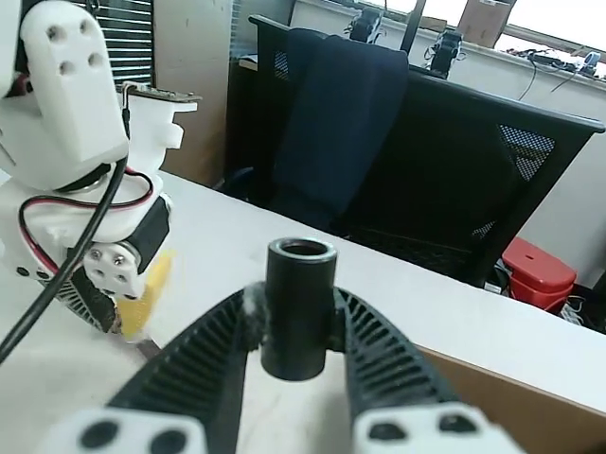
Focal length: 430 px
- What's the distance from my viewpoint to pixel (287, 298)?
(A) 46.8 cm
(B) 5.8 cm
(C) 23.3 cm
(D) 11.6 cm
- (D) 11.6 cm
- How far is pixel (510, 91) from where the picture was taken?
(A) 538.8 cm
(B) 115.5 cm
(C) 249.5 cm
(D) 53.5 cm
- (C) 249.5 cm
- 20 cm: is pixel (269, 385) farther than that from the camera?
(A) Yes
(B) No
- (A) Yes
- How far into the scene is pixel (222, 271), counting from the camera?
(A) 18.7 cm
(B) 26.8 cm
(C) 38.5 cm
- (C) 38.5 cm
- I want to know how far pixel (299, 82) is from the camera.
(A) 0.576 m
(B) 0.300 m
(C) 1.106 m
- (A) 0.576 m
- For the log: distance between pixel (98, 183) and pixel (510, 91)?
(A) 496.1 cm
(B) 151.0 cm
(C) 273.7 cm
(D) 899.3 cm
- (C) 273.7 cm
